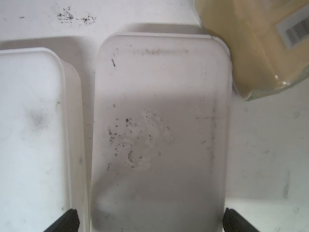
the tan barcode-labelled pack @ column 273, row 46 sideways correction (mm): right 64
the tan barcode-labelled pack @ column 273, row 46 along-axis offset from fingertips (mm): 27
